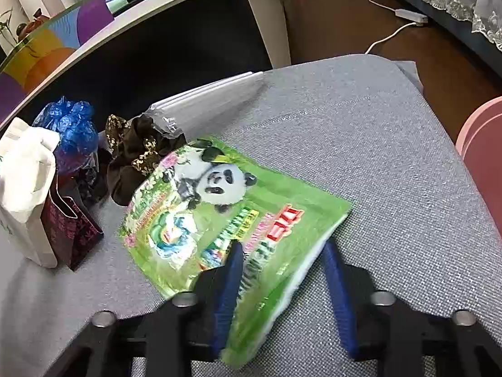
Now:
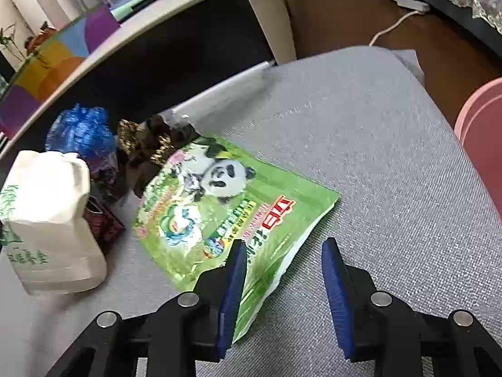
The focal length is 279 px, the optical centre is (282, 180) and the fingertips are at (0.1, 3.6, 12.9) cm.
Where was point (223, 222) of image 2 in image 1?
[221, 232]
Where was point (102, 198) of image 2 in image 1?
[82, 199]
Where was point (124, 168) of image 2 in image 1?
[105, 169]
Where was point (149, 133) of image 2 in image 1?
[133, 135]
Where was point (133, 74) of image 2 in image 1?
[122, 69]
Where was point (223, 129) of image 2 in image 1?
[215, 133]
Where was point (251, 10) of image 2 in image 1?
[250, 11]
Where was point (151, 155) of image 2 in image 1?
[133, 159]
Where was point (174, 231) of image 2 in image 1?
[166, 241]
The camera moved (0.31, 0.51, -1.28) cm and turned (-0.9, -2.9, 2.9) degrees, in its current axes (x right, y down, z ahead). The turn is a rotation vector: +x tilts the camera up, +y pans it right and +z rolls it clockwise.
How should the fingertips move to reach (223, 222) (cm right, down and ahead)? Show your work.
In image 1: (221, 232)
Lens distortion: too large to triangulate
Estimated depth: about 15.7 cm
Right of the camera = (x - centre x) * depth / focal length = (223 - 282) * 15.7 / 279 = -3.3 cm
Down from the camera = (y - centre y) * depth / focal length = (222 - 180) * 15.7 / 279 = 2.4 cm
Offset = (right, down, depth) - fingertips = (-3.3, 2.4, 15.7) - (0.1, 3.6, 12.9) = (-3.4, -1.2, 2.8) cm
Is that point where the fingertips would close? no
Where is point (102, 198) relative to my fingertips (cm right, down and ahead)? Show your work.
In image 1: (82, 199)
Lens distortion: too large to triangulate
Estimated depth: about 22.2 cm
Right of the camera: about -16.9 cm
Down from the camera: about 1.6 cm
Offset = (right, down, depth) - fingertips = (-16.9, 1.6, 22.2) - (0.1, 3.6, 12.9) = (-17.0, -2.0, 9.3) cm
Is that point where the fingertips would close? no
